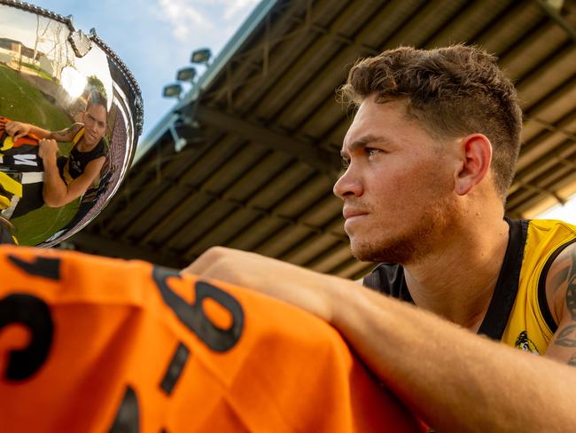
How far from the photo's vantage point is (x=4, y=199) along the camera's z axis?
134 cm

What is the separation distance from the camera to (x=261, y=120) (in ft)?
32.6

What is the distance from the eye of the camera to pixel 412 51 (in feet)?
7.30

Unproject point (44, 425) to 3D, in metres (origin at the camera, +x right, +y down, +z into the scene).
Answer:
(-0.20, 0.17, 0.61)

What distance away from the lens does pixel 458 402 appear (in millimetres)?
884

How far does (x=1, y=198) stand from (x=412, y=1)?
7.04 metres

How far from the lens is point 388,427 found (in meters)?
0.88

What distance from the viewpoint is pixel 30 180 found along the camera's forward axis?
1377mm

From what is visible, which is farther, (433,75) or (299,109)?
(299,109)

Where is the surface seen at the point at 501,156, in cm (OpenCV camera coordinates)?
(61, -17, 213)

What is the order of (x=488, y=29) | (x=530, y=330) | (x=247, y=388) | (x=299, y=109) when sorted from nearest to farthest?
(x=247, y=388)
(x=530, y=330)
(x=488, y=29)
(x=299, y=109)

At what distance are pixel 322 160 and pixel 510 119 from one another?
7.81 meters

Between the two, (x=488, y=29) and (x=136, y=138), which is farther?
(x=488, y=29)

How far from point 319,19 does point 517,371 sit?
7.69 metres

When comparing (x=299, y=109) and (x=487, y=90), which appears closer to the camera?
(x=487, y=90)

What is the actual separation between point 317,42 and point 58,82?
24.0ft

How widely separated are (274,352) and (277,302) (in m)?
0.07

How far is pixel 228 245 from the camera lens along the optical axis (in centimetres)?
1209

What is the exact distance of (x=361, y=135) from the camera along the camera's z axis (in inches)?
73.9

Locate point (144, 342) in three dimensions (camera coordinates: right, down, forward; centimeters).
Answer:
(-13, 11, 65)

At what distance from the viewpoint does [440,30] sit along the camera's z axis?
8.01 meters

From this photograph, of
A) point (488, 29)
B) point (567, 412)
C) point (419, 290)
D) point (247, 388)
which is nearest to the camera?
point (247, 388)

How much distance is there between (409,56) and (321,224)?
9095 millimetres
